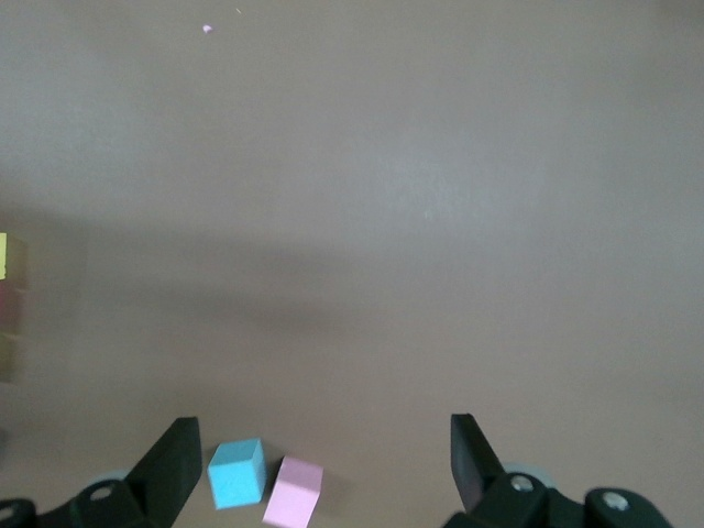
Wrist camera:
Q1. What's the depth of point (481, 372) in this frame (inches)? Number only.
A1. 23.3

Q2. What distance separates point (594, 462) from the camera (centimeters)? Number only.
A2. 60.8

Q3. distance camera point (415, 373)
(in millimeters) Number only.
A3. 595

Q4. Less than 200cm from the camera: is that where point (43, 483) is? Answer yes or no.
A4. Yes.

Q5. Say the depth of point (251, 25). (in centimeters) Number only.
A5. 53.8

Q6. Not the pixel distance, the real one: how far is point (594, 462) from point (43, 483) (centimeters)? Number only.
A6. 80.1

